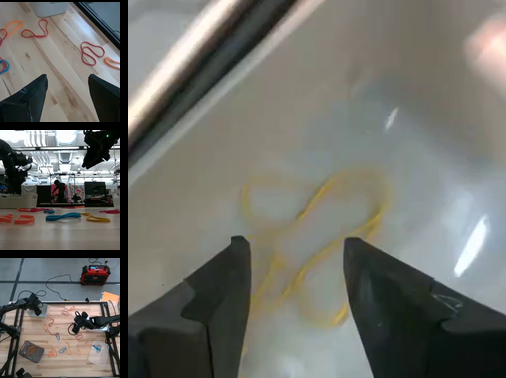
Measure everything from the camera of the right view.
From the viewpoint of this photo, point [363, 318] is 92 mm away.
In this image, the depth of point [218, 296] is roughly 65 mm.
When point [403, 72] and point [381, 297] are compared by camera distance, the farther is point [403, 72].
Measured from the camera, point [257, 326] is 181 mm away.
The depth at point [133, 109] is 183 mm.
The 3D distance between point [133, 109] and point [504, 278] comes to 217 mm.
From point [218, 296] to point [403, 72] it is 165 mm.
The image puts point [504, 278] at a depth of 181 mm.
